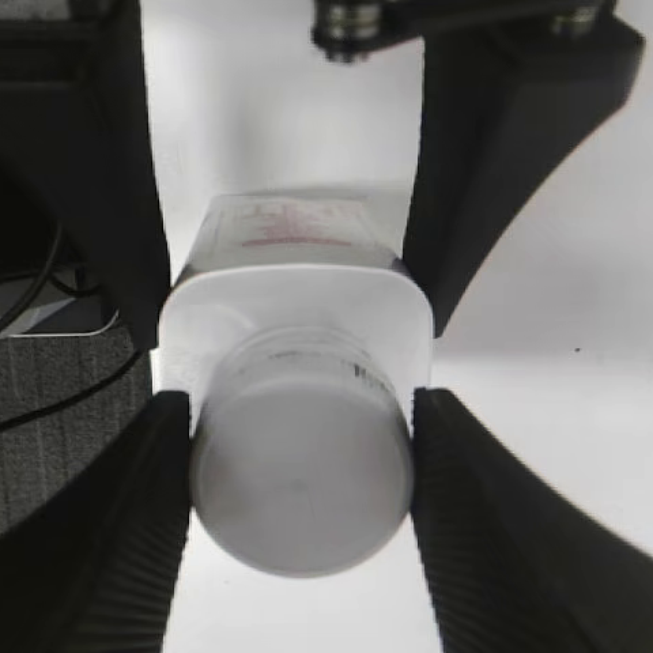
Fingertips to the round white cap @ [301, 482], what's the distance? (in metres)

The gap from the gripper tips to the round white cap @ [301, 482] is around 0.01 metres.

